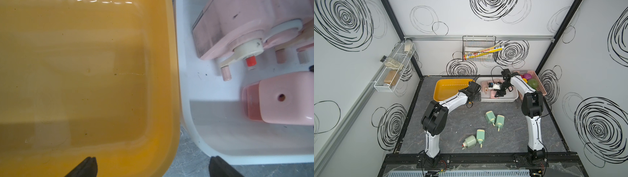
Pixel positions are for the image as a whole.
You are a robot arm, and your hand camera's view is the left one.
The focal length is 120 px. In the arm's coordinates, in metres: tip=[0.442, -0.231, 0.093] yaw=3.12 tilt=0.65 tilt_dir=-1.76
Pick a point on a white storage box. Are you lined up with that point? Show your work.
White storage box: pixel (196, 133)
Spot straight below the gripper: (145, 141)
Offset right in the picture ~ 0.043 m
Offset up in the picture ~ 0.018 m
Picture right, in the arm's axes = (cos(yaw), sin(yaw)) = (cos(3.12), sin(3.12)) = (-1.000, 0.022)
Picture up, in the arm's axes = (-sin(yaw), cos(yaw)) = (-0.022, -1.000)
Move = offset right * picture right + offset up * picture up = 0.043 * (-1.000, 0.022) + 0.018 * (-0.022, -1.000) = (-0.043, -0.017) m
Target = tip + move = (0.442, -0.231) + (-0.043, -0.017) = (0.399, -0.248) m
Distance to move = sqrt((-0.043)**2 + (-0.017)**2) = 0.046 m
Lined up (within 0.02 m)? 0.046 >= 0.02, so no
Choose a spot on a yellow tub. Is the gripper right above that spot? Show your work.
Yellow tub: pixel (73, 67)
Spot straight below the gripper: (145, 141)
Offset right in the picture ~ -0.105 m
Offset up in the picture ~ 0.098 m
Picture right, in the arm's axes = (cos(yaw), sin(yaw)) = (cos(3.12), sin(3.12)) = (-1.000, 0.022)
Picture up, in the arm's axes = (-sin(yaw), cos(yaw)) = (-0.022, -1.000)
Move = offset right * picture right + offset up * picture up = -0.105 * (-1.000, 0.022) + 0.098 * (-0.022, -1.000) = (0.103, -0.100) m
Target = tip + move = (0.442, -0.231) + (0.103, -0.100) = (0.545, -0.331) m
Distance to move = sqrt(0.103**2 + (-0.100)**2) = 0.144 m
Lined up (within 0.02 m)? 0.144 >= 0.02, so no
